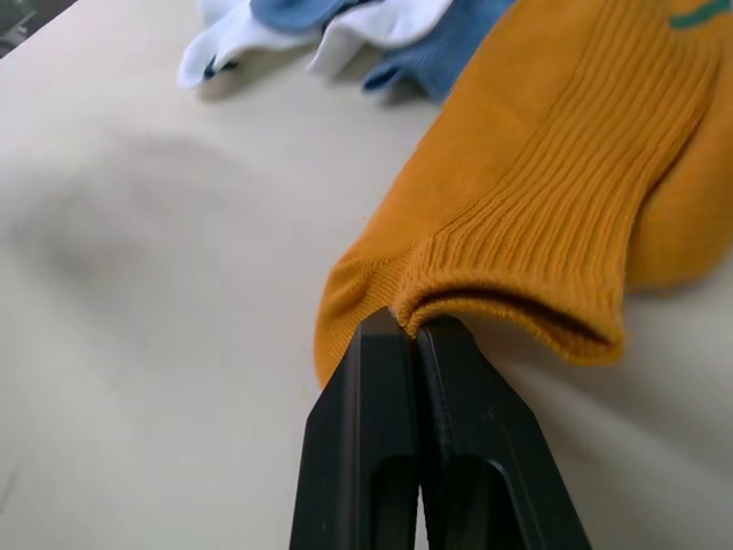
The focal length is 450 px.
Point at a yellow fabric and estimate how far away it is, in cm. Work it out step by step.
Location: (568, 117)
Edges: (408, 162), (647, 249)
Apparent size = sqrt((647 - 408)^2 + (249 - 162)^2) = 254 px
Physical size ≈ 6.6 cm
Distance = focal length * physical size / apparent size = 450 * 6.6 / 254 = 11.7 cm
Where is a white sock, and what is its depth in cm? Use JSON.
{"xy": [235, 33], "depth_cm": 25.9}
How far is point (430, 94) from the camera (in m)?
0.191
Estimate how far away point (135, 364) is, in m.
0.173
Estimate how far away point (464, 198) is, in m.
0.111
